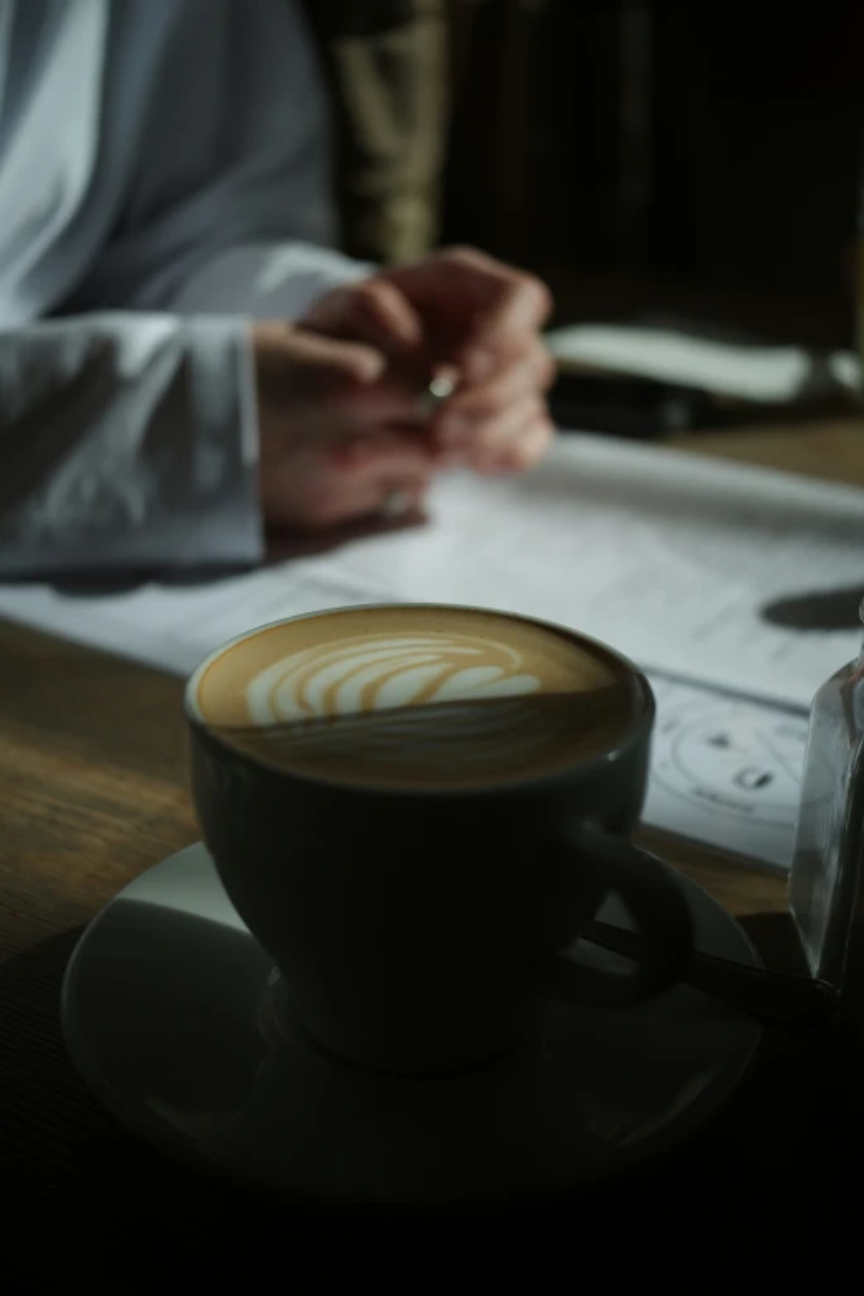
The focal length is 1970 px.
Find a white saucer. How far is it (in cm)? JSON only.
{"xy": [361, 1123], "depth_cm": 40.2}
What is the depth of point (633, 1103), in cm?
40.7
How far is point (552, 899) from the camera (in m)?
0.406
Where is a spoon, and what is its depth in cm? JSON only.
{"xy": [737, 982], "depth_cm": 42.8}
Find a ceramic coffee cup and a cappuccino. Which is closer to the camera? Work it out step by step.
Ceramic coffee cup: at (429, 823), depth: about 38.7 cm
Cappuccino: at (417, 697), depth: about 43.2 cm
Compare the depths: 38.7 < 43.2
Closer: ceramic coffee cup
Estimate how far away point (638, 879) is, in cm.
39.7
